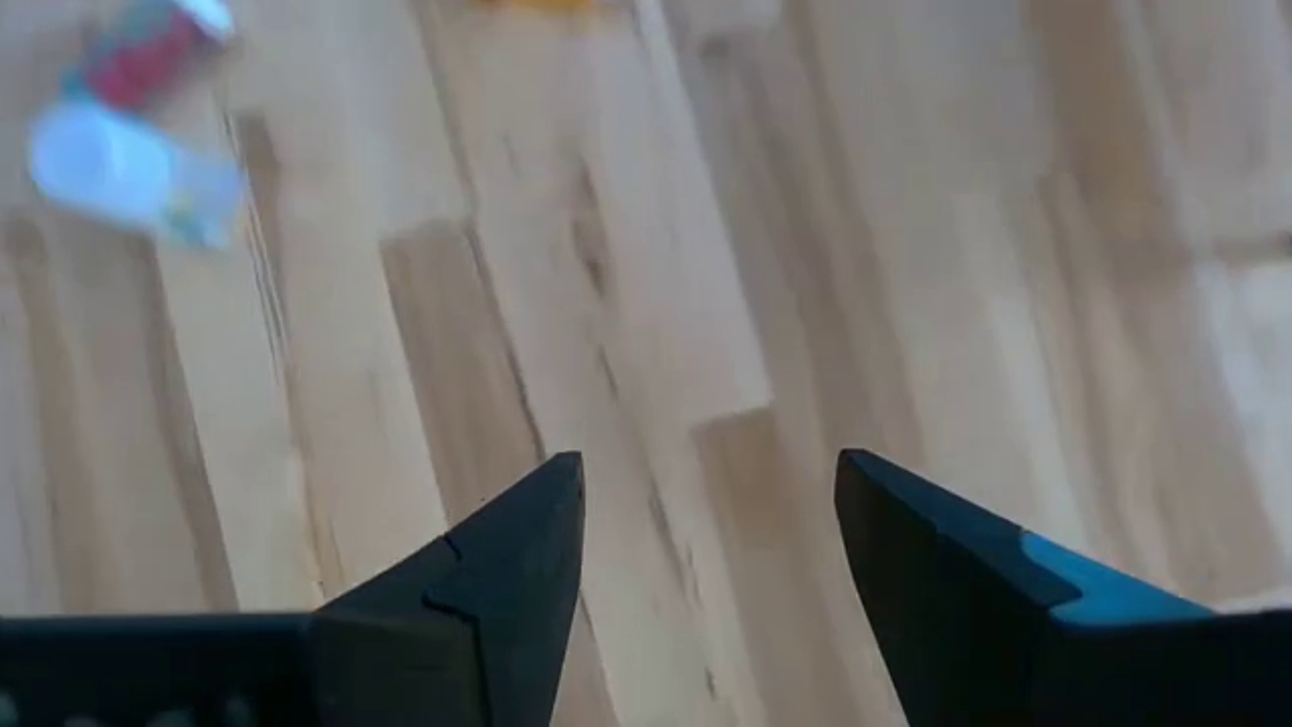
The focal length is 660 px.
- How wide is the small bottle seen at 114,170 where the fingers would close on it (mm)? No need to be exact.
- Roughly 32 mm
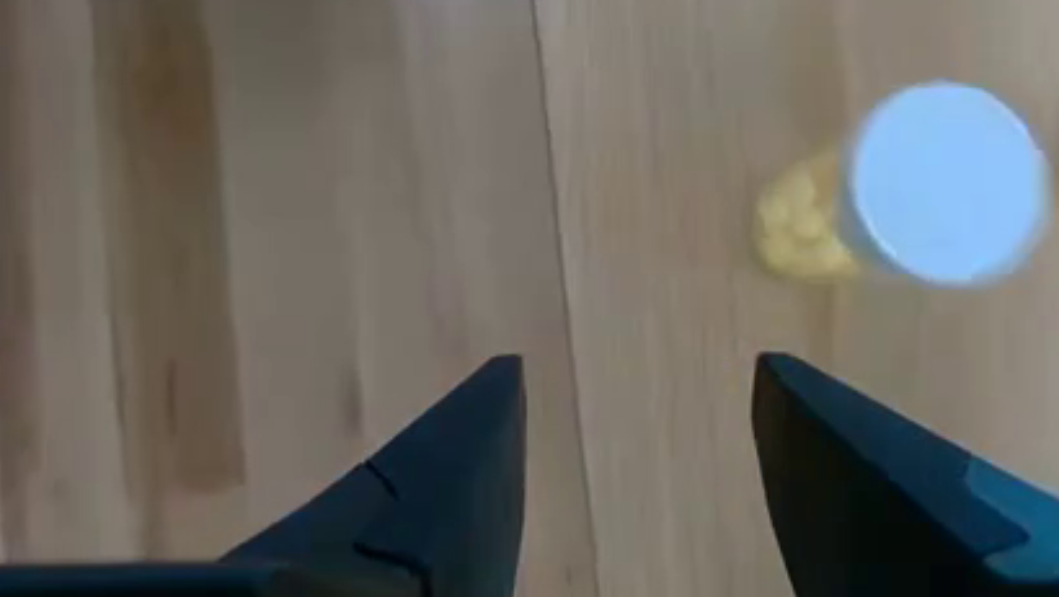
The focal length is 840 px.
- How wide is the white cap seen at 946,177 where the fingers would close on it (mm)? No need to be exact.
- Roughly 27 mm
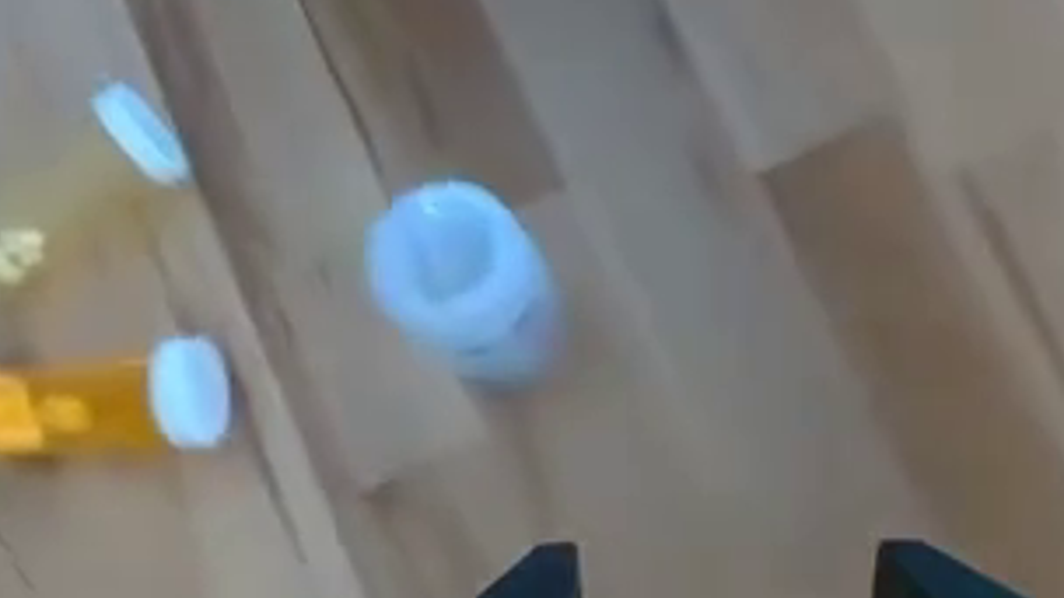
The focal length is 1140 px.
- How wide is the bottle seen at 463,292 where the fingers would close on it (mm)? No need to be exact.
- Roughly 32 mm
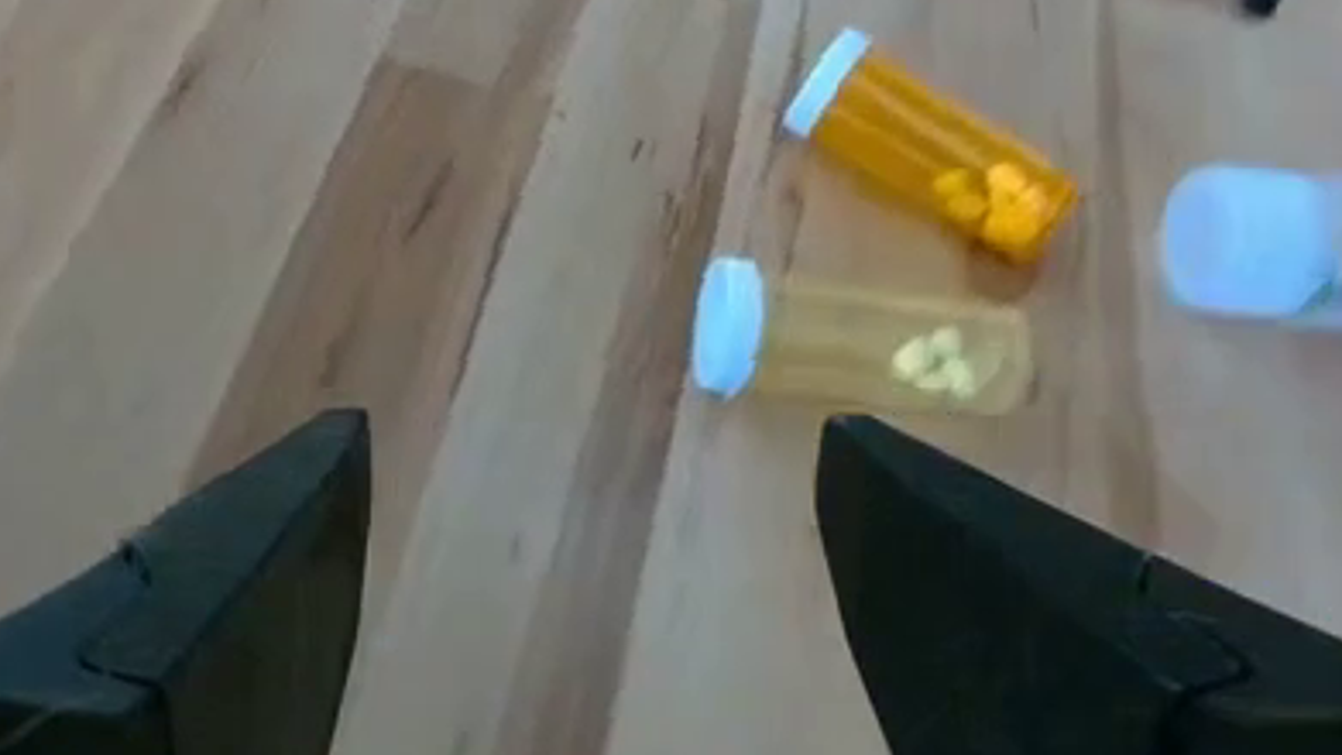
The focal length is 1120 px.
- How wide is the yellow bottle seen at 876,121 where the fingers would close on it (mm)? No need to be exact.
- Roughly 24 mm
